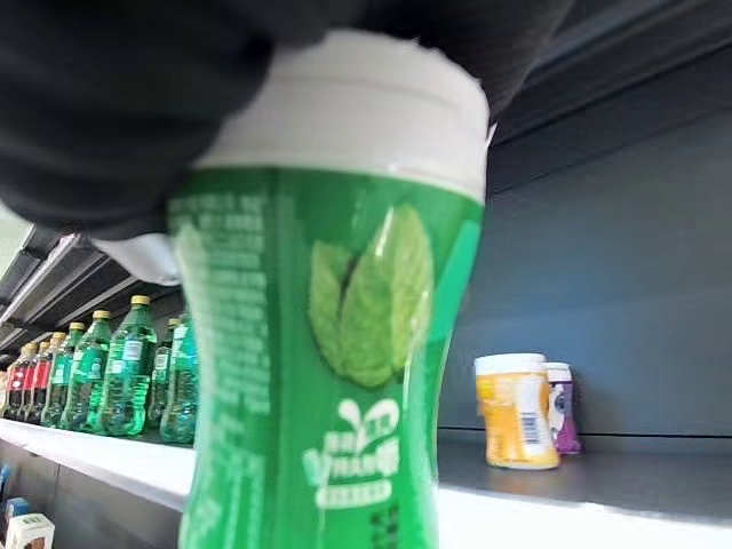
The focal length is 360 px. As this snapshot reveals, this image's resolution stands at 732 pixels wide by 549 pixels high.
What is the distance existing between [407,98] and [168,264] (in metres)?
0.059

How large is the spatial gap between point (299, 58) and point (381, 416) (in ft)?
0.172

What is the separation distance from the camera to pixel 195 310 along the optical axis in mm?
59

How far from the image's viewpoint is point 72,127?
4.8 centimetres

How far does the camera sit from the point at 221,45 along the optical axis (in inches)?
1.77

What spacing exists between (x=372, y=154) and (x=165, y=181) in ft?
0.108

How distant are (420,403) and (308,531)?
0.083ft

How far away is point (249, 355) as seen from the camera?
53 mm

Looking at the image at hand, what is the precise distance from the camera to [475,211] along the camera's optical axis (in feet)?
0.198

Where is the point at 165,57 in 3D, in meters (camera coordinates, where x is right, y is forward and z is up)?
(-0.022, 0.043, 0.028)

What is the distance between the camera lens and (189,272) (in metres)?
0.058

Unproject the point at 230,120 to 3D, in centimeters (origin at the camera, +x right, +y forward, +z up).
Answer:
(-1.7, 5.2, 2.5)

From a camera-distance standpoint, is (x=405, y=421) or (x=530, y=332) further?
(x=530, y=332)

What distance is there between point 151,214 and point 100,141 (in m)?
0.015

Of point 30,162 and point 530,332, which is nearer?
point 30,162

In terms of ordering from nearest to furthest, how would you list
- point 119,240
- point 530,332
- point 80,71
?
1. point 80,71
2. point 119,240
3. point 530,332

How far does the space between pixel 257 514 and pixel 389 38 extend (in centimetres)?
7.2

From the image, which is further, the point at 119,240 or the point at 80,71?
the point at 119,240

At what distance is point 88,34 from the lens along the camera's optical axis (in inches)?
1.58

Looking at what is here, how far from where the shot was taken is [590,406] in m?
0.407

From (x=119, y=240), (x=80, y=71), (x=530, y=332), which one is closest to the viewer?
(x=80, y=71)

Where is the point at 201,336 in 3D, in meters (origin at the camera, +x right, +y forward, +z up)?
(-0.024, 0.058, -0.007)

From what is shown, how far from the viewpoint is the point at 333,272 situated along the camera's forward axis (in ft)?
0.168
